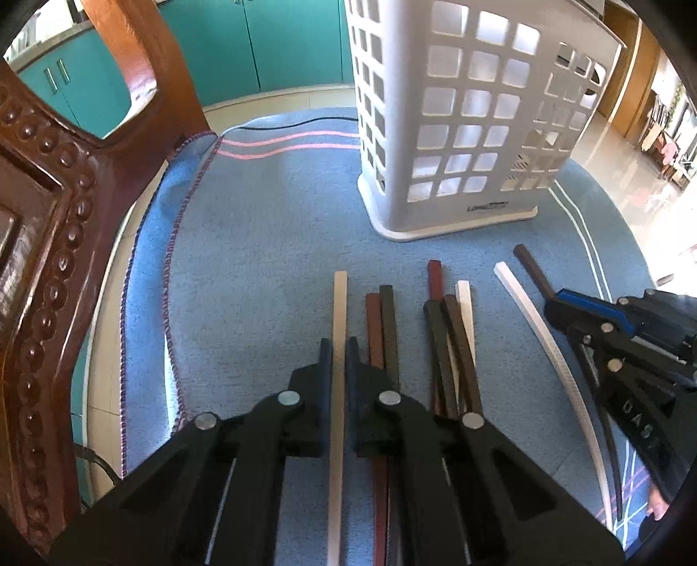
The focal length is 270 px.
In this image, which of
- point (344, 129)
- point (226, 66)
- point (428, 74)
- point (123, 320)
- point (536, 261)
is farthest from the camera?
point (226, 66)

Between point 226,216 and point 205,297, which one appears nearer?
point 205,297

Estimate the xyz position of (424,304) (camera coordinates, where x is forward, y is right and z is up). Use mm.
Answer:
(133, 44, -12)

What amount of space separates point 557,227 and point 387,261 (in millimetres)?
140

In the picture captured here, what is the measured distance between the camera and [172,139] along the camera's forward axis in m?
0.128

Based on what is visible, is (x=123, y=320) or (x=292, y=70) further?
(x=292, y=70)

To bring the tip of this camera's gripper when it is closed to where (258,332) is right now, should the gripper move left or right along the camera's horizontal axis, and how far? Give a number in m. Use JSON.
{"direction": "left", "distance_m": 0.039}

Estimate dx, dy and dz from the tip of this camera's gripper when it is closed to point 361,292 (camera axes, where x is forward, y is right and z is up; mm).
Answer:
(8, 12, 29)

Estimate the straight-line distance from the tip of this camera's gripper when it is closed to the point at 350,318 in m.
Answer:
0.018

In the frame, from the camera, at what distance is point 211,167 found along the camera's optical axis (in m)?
0.162

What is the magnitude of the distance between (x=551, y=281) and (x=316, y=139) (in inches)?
7.82

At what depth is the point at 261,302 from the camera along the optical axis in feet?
0.438

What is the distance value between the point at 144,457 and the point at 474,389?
17.1 cm

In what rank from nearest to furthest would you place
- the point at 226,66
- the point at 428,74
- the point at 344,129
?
the point at 428,74 < the point at 344,129 < the point at 226,66

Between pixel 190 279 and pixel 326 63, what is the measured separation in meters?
1.371

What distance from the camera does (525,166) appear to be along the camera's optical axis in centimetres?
11.2

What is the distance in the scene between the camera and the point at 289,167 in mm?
177

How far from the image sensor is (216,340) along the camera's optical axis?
0.119 m

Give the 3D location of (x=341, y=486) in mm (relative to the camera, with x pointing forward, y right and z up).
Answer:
(93, 1, -90)

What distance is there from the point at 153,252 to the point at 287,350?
9.4 centimetres

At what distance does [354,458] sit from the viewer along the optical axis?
10.0cm

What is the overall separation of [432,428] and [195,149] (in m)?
0.206

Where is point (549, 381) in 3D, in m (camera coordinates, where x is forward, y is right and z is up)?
(0.104, 0.115, -0.054)

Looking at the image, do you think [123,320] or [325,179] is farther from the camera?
[325,179]

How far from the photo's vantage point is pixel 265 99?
3.676 feet

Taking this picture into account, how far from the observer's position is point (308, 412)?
0.072 metres

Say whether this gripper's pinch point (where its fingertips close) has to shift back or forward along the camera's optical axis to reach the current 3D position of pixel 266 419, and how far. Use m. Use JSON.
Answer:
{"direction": "back", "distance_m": 0.066}
